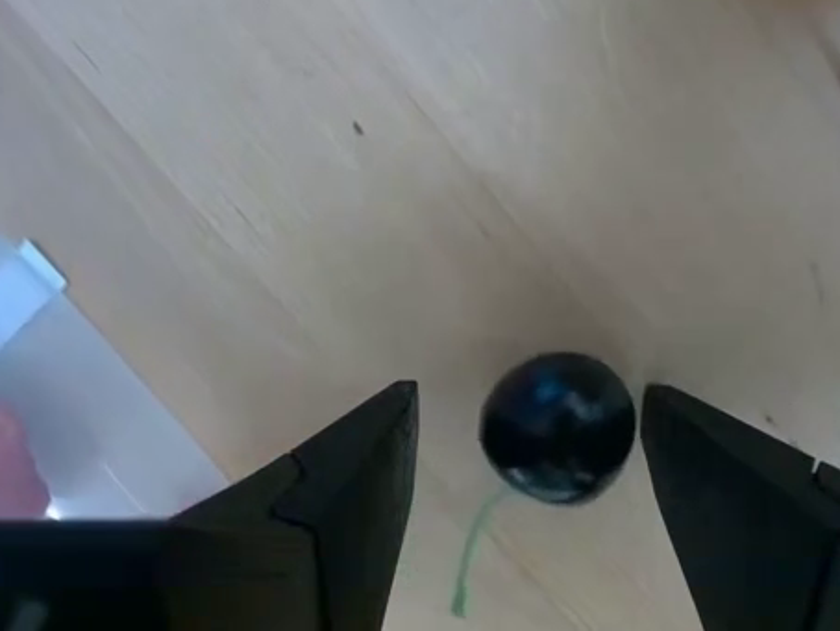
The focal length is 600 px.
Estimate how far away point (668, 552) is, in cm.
11.1
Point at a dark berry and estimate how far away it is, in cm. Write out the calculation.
Position in the image: (559, 426)
Edges: (490, 392), (626, 460)
Size in the image = √((626 − 490)² + (460 − 392)²) = 152 px
Physical size ≈ 2.4 cm
Depth = focal length × physical size ÷ size in the image = 600 × 2.4 ÷ 152 = 9.5 cm
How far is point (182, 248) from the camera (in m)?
0.113
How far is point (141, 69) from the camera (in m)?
0.104
